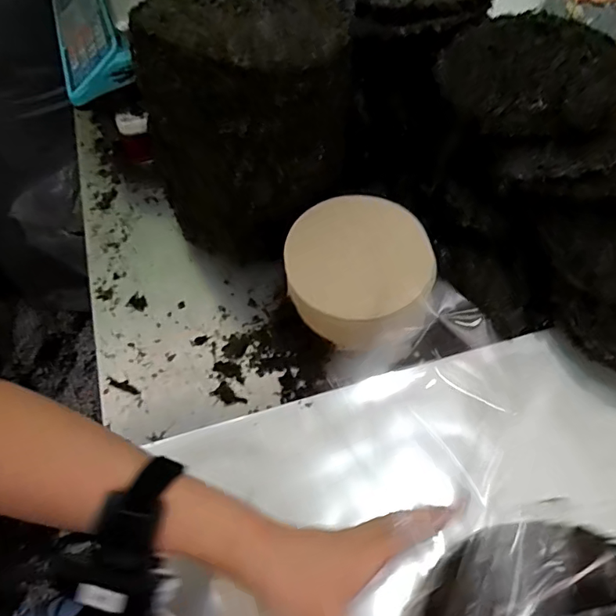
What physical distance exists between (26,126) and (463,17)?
0.969 metres

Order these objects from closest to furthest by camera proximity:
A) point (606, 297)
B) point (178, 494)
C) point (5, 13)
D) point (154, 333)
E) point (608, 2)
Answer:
point (178, 494) < point (606, 297) < point (154, 333) < point (608, 2) < point (5, 13)

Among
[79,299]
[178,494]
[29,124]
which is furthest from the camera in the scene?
[79,299]

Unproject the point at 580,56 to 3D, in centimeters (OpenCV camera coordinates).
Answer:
(29.8, -27.4, 49.7)

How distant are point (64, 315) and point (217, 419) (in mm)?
1124

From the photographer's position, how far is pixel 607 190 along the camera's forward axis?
447 mm

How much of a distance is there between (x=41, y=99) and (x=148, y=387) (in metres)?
0.885

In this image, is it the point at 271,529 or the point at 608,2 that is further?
the point at 608,2

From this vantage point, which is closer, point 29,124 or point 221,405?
point 221,405

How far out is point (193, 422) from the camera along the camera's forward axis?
1.581 ft

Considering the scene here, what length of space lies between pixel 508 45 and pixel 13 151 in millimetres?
1084

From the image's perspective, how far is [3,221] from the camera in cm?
122.8

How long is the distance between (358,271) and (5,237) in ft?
3.588

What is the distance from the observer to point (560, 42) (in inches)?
20.33

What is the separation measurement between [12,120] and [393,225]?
101.0 centimetres

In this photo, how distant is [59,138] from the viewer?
114.8 cm

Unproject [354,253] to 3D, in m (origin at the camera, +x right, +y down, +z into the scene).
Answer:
(0.049, -0.055, 0.488)

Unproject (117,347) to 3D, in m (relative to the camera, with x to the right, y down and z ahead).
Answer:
(-0.199, 0.042, 0.538)

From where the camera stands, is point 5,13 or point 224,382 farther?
point 5,13

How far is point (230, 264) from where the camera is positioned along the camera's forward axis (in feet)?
1.944

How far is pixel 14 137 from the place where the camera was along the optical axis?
1141mm

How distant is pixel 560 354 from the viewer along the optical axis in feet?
1.634

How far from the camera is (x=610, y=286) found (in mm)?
459
